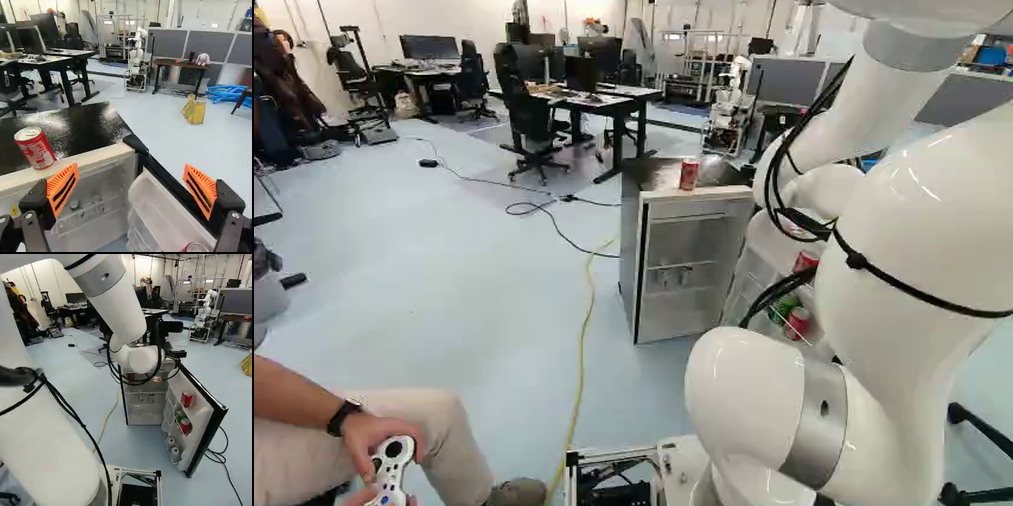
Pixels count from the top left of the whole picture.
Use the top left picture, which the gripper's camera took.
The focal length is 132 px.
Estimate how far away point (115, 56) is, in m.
5.402
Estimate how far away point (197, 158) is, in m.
1.497
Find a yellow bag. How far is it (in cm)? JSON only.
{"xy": [195, 112], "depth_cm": 197.1}
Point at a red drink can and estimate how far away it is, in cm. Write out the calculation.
Location: (36, 148)
Endpoints: (24, 128), (49, 166)
Size in pixels = √((49 - 24)² + (166 - 128)²) = 45 px
True size ≈ 11.0 cm
Distance = focal length · true size / size in pixels = 132 · 11.0 / 45 = 32.3 cm
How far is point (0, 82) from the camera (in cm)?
153.8
